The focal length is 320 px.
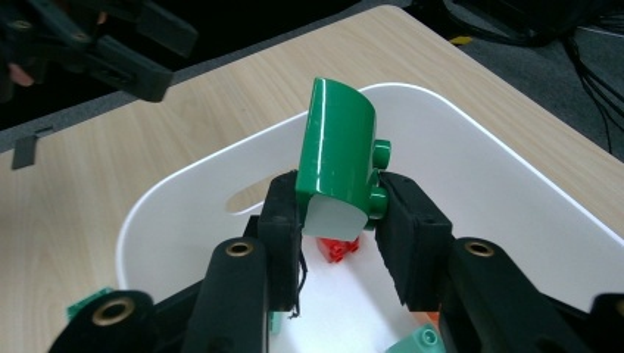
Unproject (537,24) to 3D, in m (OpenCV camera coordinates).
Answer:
(0.987, -0.664, 1.384)

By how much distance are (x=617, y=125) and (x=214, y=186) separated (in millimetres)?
1553

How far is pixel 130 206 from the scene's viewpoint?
0.315 m

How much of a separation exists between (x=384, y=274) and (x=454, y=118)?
147 mm

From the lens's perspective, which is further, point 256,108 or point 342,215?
point 256,108

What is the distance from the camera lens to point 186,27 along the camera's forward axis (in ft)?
0.782

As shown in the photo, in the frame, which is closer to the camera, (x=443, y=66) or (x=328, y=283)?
(x=328, y=283)

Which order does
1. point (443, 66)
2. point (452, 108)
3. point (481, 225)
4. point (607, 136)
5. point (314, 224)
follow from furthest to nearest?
point (607, 136), point (443, 66), point (481, 225), point (452, 108), point (314, 224)

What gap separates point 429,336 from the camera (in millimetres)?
215

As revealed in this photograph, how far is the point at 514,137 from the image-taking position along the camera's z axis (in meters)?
0.346

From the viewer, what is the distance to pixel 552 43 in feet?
4.711

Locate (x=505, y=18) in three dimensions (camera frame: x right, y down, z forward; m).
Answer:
(0.899, -0.732, 1.470)

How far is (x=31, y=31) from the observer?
154 mm

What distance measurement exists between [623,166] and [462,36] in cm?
136.4

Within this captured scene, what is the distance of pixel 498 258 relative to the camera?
65 mm

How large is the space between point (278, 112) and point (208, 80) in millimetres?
114

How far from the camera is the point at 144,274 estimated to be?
5.55 inches
